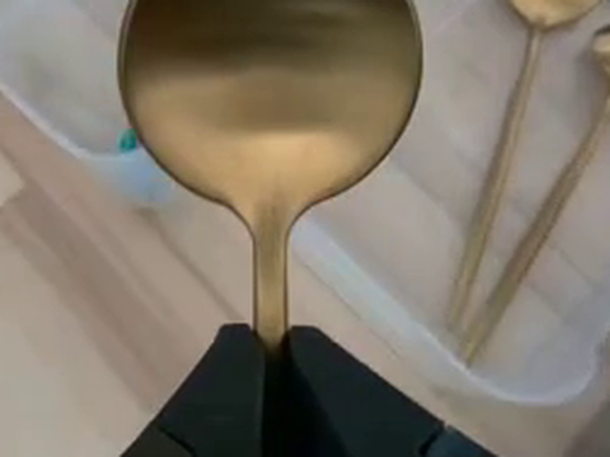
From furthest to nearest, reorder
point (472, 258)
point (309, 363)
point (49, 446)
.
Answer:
point (472, 258), point (49, 446), point (309, 363)

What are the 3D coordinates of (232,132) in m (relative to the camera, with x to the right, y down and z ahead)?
(-0.010, -0.013, 0.107)

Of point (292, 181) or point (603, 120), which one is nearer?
point (292, 181)

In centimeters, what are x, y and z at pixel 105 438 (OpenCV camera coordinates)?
(-7.7, 8.1, 29.8)

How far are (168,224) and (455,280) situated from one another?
11.8 cm

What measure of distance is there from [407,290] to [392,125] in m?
0.216

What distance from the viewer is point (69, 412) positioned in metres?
0.301

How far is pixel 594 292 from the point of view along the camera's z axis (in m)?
0.322

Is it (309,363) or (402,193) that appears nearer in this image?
(309,363)

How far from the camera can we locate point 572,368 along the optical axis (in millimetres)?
312

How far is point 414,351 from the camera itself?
0.312 meters

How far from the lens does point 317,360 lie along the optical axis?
0.095 metres

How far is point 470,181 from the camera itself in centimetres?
33.4

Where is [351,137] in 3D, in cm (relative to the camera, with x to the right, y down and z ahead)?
(0.6, -1.2, 10.8)

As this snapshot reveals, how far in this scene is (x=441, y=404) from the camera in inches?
12.09

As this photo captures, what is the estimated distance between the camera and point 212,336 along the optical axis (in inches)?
12.27

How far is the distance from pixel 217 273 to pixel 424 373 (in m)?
0.089

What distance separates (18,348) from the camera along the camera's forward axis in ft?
1.009

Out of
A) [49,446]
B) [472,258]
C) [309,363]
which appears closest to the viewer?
[309,363]

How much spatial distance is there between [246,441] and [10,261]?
27.3 cm

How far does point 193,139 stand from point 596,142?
26.9 cm

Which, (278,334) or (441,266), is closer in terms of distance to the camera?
(278,334)

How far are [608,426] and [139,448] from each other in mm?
273
